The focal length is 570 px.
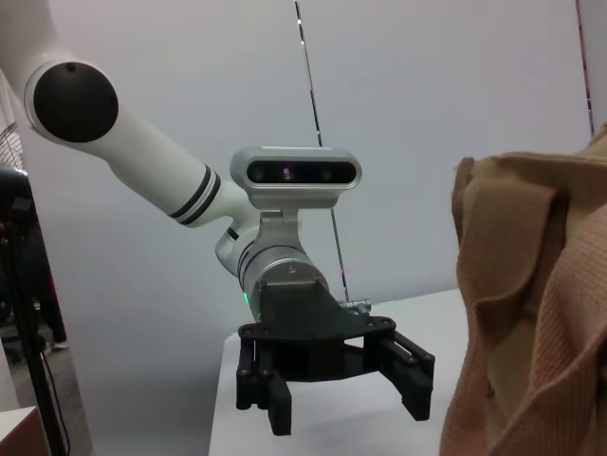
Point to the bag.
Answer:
(541, 314)

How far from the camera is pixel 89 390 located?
80.6 centimetres

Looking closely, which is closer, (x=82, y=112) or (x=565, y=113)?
(x=82, y=112)

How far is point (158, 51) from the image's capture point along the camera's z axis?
2.543ft

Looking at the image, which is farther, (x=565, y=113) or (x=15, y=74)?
(x=565, y=113)

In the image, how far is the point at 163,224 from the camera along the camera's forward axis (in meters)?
0.797

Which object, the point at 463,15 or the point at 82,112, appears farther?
the point at 463,15

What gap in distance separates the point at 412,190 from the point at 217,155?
0.943ft

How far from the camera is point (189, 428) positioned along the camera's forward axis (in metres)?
0.834

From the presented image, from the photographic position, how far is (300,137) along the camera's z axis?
81.5 centimetres

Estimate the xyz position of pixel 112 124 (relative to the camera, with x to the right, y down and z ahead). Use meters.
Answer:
(-0.159, -0.084, 0.466)

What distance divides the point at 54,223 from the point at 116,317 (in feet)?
0.496

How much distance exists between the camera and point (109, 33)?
0.763 metres

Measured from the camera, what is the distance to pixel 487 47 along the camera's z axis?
0.838m

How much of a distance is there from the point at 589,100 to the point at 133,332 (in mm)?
744

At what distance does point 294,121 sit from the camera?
0.812 m

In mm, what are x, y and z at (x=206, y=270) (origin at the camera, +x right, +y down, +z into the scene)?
(-146, 58, 812)

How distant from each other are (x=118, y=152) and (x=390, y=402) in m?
0.330
